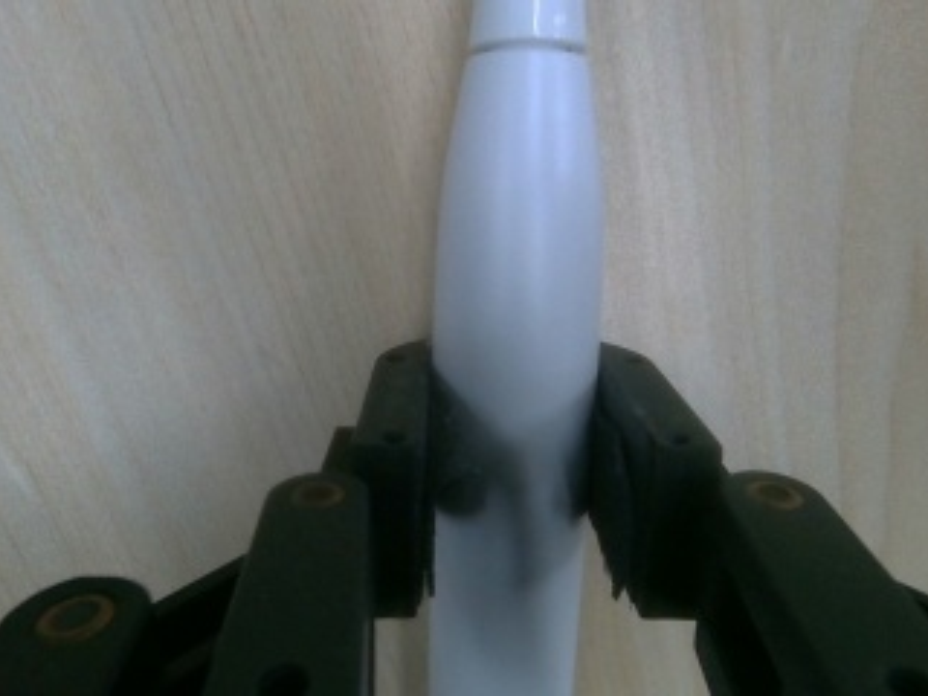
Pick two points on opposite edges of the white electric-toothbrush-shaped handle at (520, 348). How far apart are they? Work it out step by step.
Real size ~ 2.3 cm
Edge pixels: (432, 345), (595, 351)
Apparent size = sqrt((595 - 432)**2 + (351 - 345)**2) = 163 px
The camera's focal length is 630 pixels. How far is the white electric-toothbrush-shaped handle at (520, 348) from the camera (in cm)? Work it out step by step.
Depth = focal length * real size / apparent size = 630 * 2.3 / 163 = 8.9 cm
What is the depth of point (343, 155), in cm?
9.9
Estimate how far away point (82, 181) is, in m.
0.099
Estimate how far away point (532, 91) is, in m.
0.079
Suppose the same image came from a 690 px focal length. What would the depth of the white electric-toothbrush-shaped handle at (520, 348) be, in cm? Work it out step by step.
Depth = focal length * real size / apparent size = 690 * 2.3 / 163 = 9.7 cm
